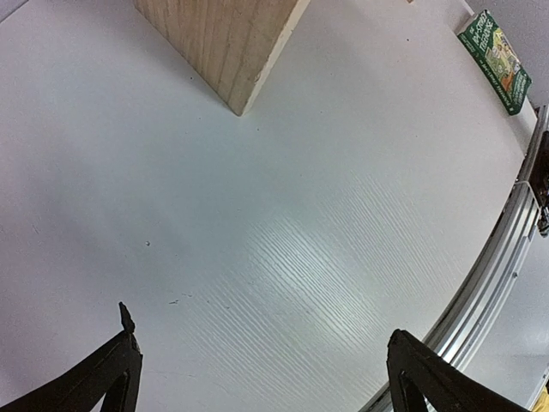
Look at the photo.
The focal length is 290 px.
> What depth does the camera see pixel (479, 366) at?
approximately 35.0 cm
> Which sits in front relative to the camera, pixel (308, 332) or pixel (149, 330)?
pixel (149, 330)
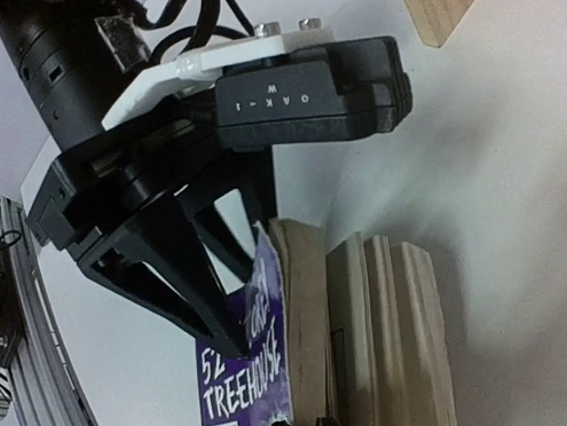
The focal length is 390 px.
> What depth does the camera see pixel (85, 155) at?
approximately 11.4 cm
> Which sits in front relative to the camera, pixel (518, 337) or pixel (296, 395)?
pixel (296, 395)
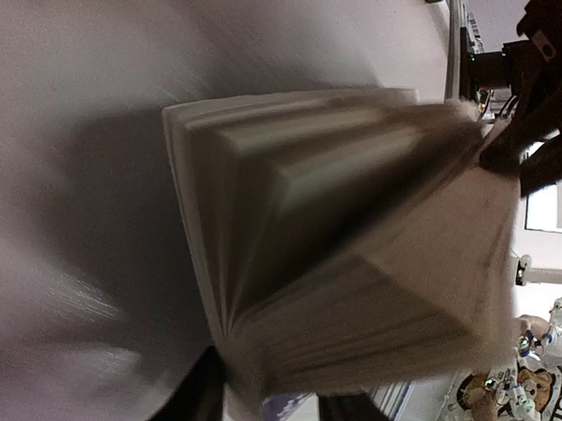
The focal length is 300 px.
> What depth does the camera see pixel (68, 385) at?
approximately 7.4 cm
